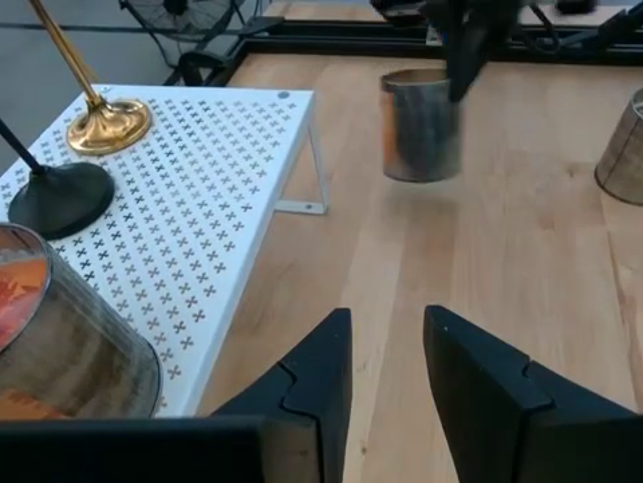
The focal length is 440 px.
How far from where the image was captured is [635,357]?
0.32 m

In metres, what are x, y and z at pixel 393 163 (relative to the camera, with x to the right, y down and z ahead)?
(0.070, -0.075, 0.417)

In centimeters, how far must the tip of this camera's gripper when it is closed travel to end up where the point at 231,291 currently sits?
15.1

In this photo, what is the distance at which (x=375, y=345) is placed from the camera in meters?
0.36

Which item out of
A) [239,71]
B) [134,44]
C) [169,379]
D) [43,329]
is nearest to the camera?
[43,329]

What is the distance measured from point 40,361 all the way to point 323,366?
118mm

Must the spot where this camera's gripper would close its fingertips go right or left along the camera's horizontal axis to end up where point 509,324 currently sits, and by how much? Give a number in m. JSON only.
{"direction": "right", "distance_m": 0.143}

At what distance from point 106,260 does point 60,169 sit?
0.08 meters

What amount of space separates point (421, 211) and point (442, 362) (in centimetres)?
37.2

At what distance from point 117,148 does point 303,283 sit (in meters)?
0.19

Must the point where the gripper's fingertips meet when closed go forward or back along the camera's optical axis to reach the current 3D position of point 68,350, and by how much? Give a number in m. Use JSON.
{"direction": "forward", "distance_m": 0.046}

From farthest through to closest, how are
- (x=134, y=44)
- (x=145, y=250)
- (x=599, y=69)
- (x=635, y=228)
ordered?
(x=134, y=44), (x=599, y=69), (x=635, y=228), (x=145, y=250)

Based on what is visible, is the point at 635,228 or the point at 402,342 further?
the point at 635,228

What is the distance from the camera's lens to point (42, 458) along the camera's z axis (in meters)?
0.04

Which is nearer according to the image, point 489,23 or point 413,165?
point 489,23

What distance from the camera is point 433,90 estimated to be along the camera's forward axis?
0.37 m

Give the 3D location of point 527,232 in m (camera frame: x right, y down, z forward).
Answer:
(0.201, -0.008, 0.413)

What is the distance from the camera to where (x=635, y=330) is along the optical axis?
1.108ft

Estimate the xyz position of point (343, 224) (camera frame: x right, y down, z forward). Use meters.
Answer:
(0.023, -0.017, 0.450)

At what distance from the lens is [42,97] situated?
2369mm

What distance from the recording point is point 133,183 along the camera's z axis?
0.31m

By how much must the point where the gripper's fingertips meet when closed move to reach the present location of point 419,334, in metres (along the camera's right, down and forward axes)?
(0.068, 0.058, 0.253)

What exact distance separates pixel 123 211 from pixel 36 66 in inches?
115.53

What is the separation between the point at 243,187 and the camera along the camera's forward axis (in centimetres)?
29.7

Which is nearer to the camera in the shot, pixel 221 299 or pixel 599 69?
pixel 221 299

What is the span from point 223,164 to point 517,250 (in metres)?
0.28

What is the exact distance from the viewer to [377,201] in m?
0.46
